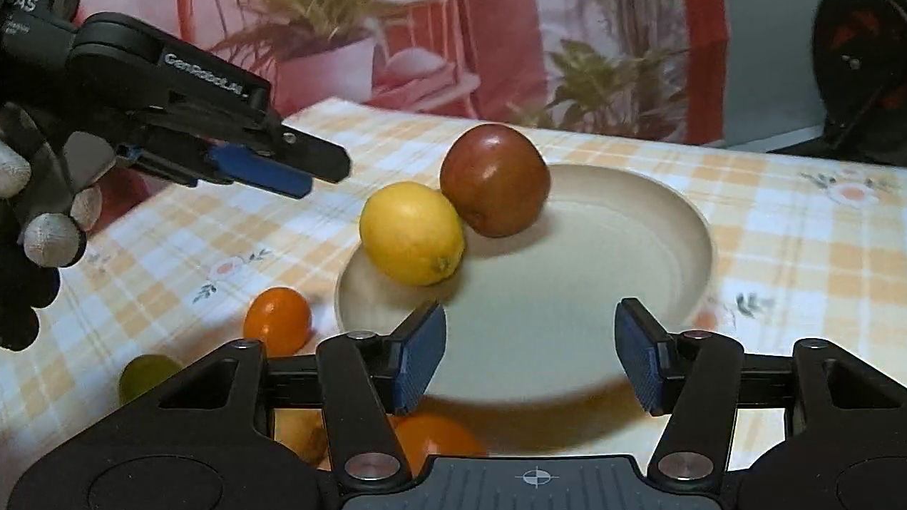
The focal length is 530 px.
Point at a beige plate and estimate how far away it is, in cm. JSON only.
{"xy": [533, 299], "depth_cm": 27.0}
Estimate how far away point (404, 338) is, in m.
0.105
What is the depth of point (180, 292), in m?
0.317
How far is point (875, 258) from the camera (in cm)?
25.2
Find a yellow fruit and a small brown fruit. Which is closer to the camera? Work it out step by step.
Yellow fruit: pixel (410, 229), depth ~ 26.7 cm
Small brown fruit: pixel (493, 174), depth ~ 29.6 cm
Depths: 26.7 < 29.6
Closer: yellow fruit
